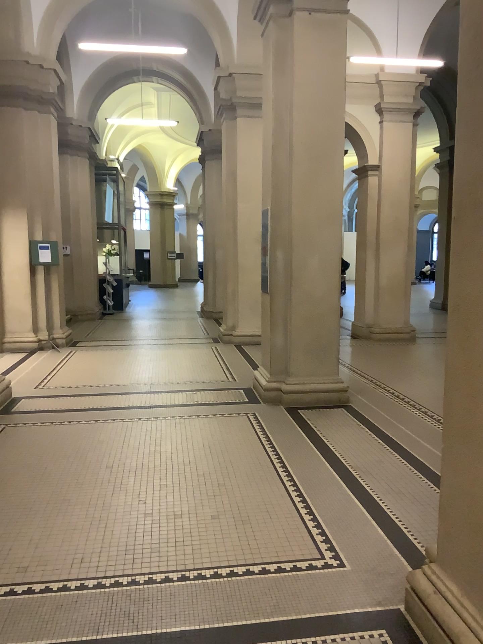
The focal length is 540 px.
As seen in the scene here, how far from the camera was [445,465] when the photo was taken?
217 cm

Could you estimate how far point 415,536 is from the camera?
2.98 metres

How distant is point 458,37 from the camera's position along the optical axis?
2.03m

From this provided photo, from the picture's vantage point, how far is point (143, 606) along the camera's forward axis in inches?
93.3

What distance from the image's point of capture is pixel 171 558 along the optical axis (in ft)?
8.99

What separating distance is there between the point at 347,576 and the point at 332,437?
199 cm

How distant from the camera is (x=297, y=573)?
261 centimetres

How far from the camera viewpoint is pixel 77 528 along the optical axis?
3.03 m

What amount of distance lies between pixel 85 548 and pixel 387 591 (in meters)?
1.54

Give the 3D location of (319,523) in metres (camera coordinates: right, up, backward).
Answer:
(0.46, -1.20, -3.09)

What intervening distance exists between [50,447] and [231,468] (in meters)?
1.50

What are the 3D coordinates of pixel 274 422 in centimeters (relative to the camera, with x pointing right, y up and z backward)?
(31, -100, -497)

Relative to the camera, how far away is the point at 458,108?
2.01m

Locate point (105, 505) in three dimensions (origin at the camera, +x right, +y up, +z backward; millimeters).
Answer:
(-831, -1176, -3299)

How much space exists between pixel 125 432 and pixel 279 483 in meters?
1.62

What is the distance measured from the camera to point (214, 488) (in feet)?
11.7
